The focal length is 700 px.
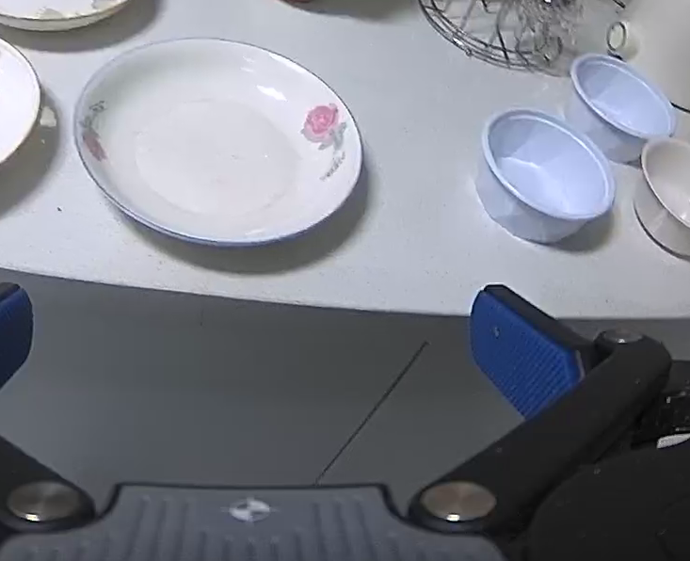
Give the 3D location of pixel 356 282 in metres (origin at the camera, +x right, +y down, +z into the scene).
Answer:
(0.008, 0.002, 0.474)

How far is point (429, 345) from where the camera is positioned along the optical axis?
1.703ft

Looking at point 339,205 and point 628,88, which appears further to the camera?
point 628,88

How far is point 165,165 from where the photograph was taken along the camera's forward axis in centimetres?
47.8

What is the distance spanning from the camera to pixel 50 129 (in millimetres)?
474

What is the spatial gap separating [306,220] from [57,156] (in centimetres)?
18.1

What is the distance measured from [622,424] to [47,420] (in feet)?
1.97

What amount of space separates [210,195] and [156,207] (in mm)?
40

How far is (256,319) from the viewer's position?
18.26 inches

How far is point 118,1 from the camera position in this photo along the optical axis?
0.52 meters

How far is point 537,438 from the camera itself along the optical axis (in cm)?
8.0

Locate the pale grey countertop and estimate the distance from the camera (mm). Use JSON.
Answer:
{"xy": [443, 121], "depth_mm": 599}

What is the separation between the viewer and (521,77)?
671 millimetres

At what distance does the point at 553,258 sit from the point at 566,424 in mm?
475

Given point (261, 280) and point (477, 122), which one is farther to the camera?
point (477, 122)

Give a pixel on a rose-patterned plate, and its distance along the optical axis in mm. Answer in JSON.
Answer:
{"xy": [219, 140], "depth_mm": 505}

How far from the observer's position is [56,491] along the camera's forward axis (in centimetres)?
6.4

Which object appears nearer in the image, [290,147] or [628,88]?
[290,147]

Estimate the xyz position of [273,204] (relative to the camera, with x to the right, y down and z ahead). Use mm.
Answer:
(-49, -52, 483)
